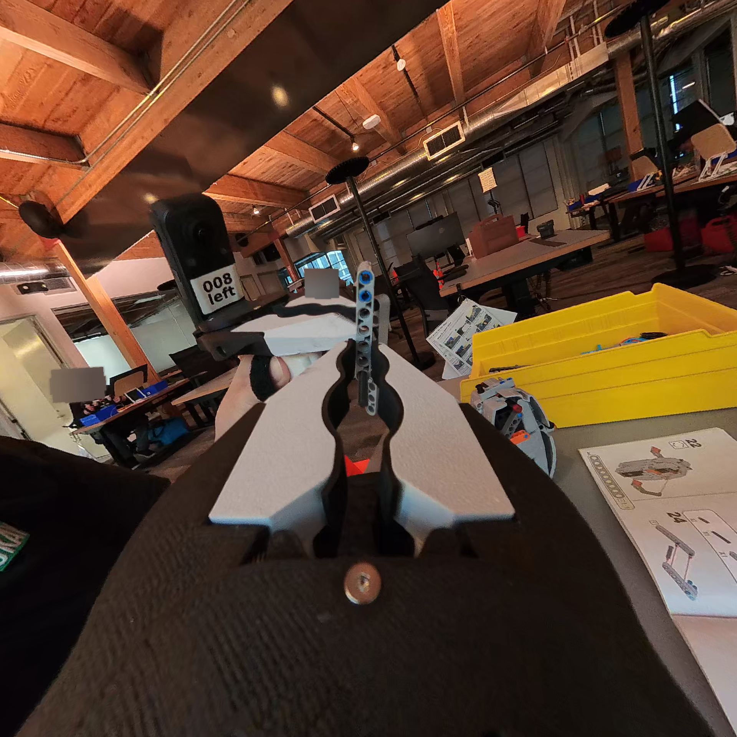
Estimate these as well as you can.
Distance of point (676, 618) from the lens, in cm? approximately 19.5 centimeters
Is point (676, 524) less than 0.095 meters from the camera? no
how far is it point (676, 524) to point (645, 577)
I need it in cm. approximately 4.7 centimeters
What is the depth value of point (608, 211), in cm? approximately 476.4 centimeters
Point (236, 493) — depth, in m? approximately 0.069 meters
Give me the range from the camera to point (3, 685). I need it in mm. approximately 210 millimeters
